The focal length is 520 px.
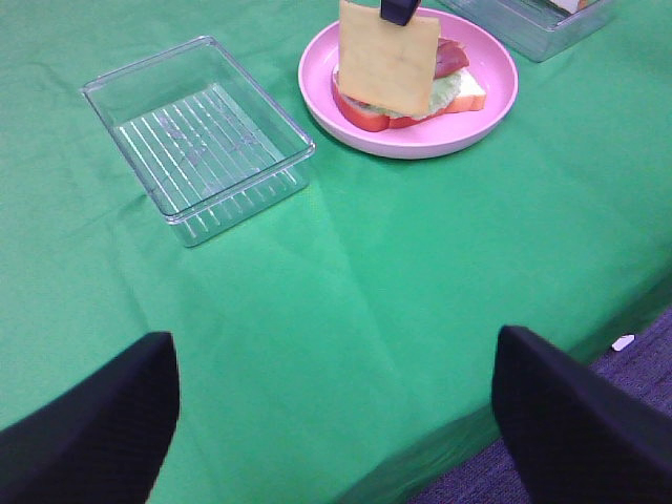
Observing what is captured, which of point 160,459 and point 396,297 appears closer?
point 160,459

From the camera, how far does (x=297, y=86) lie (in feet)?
1.770

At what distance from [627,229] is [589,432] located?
0.403 metres

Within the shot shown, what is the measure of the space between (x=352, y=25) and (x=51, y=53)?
363 mm

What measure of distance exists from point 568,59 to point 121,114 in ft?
1.531

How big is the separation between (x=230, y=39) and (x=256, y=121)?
0.149m

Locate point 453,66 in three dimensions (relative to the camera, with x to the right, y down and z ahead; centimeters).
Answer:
(11.4, -15.6, 49.9)

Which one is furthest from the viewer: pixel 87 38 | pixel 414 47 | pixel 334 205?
pixel 87 38

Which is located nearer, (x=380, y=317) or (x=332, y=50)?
(x=380, y=317)

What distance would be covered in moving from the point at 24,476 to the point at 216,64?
50.1 cm

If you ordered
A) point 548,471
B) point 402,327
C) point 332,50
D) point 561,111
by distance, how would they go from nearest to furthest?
point 548,471
point 402,327
point 561,111
point 332,50

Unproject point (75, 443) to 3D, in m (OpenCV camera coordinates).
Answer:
(-0.037, 0.031, 0.075)

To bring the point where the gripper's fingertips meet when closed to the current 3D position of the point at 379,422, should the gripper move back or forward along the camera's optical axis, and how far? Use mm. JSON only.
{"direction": "forward", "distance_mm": 221}

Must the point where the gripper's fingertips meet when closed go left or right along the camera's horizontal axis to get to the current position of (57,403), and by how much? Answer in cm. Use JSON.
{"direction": "left", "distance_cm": 4.5}

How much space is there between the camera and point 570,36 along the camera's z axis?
1.829 ft

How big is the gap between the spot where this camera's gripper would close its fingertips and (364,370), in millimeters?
251

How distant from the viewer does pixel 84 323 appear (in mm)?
386

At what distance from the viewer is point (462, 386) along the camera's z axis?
357mm

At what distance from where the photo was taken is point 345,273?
407 mm

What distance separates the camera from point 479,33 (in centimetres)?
53.9

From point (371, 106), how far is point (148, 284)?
25.1 cm

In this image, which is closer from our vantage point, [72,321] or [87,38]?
[72,321]

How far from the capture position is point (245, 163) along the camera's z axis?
0.478 metres

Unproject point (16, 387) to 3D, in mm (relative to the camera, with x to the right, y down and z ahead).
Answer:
(-218, 109, 358)

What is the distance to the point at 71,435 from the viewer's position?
76mm

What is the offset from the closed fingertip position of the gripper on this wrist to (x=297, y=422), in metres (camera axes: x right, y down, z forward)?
(-0.024, 0.096, 0.221)

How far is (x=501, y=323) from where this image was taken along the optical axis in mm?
382
